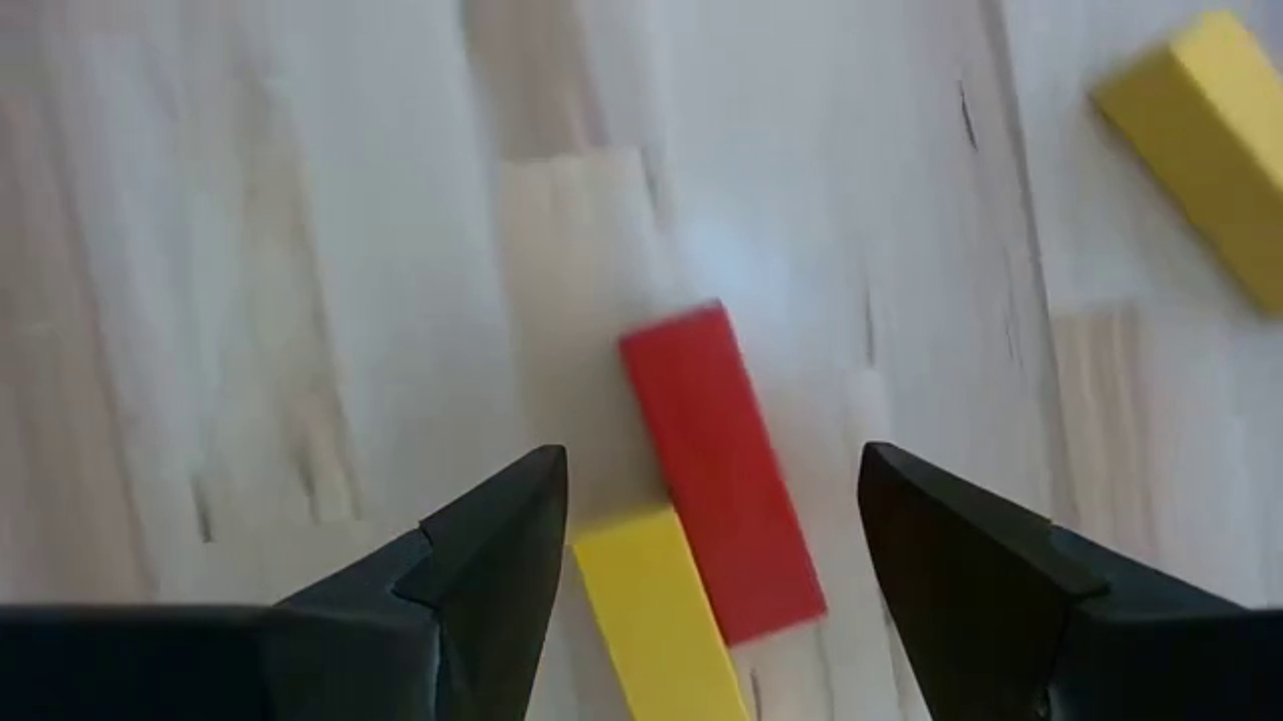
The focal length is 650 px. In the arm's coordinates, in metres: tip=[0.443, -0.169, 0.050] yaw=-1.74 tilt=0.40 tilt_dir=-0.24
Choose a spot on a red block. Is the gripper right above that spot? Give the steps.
Red block: at (716, 465)
Spot straight below the gripper: (692, 453)
Offset right in the image ≈ 0.005 m
Offset up in the image ≈ -0.002 m
Image right, in the arm's axes = (cos(yaw), sin(yaw)) = (cos(-1.74), sin(-1.74)) = (-0.168, -0.986)
Image up, in the arm's axes = (-sin(yaw), cos(yaw)) = (0.986, -0.168)
Move = offset right × image right + offset up × image up = 0.005 × (-0.168, -0.986) + (-0.002) × (0.986, -0.168) = (-0.003, -0.005) m
Target = tip + move = (0.443, -0.169) + (-0.003, -0.005) = (0.440, -0.174) m
Distance to move = √((-0.003)² + (-0.005)²) = 0.006 m
Lined up (within 0.02 m)? 0.006 < 0.02, so yes
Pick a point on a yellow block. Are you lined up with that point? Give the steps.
Yellow block: at (656, 613)
Spot straight below the gripper: (692, 453)
Offset right in the image ≈ -0.008 m
Offset up in the image ≈ -0.035 m
Image right, in the arm's axes = (cos(yaw), sin(yaw)) = (cos(-1.74), sin(-1.74)) = (-0.168, -0.986)
Image up, in the arm's axes = (-sin(yaw), cos(yaw)) = (0.986, -0.168)
Move = offset right × image right + offset up × image up = -0.008 × (-0.168, -0.986) + (-0.035) × (0.986, -0.168) = (-0.033, 0.014) m
Target = tip + move = (0.443, -0.169) + (-0.033, 0.014) = (0.410, -0.155) m
Distance to move = √((-0.033)² + 0.014²) = 0.036 m
Lined up (within 0.02 m)? 0.036 ≥ 0.02, so no
